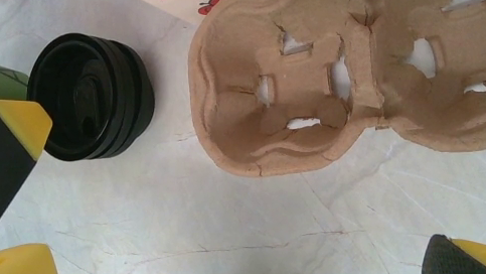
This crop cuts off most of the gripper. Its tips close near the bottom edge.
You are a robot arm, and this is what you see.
**Is the brown moulded-pulp carrier seen at <320, 72> on the gripper's right or left side?**
right

**With 200 millimeters more along my pointing direction, would I still be short of the brown moulded-pulp carrier seen at <320, 72>? Answer yes or no.**
no

